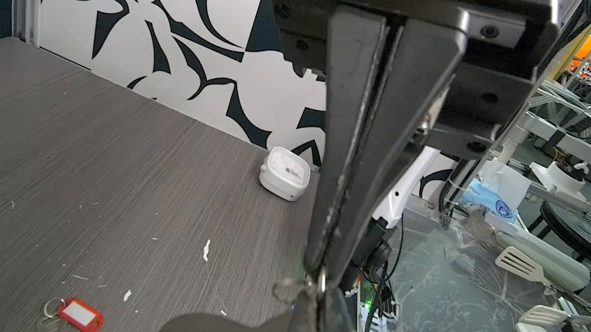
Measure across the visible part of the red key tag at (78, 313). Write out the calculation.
Actual span ≈ 4.4 cm
Edges: (65, 305), (99, 327)
Span in pixels = √((99 − 65)² + (327 − 305)²) = 40 px
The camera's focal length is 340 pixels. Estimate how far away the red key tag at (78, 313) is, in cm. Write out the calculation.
Depth = focal length × actual span ÷ span in pixels = 340 × 4.4 ÷ 40 = 37.4 cm
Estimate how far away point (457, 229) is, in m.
0.78
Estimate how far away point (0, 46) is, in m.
0.68
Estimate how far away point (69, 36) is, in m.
0.77
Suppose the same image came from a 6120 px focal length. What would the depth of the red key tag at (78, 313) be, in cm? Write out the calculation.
Depth = focal length × actual span ÷ span in pixels = 6120 × 4.4 ÷ 40 = 673.2 cm
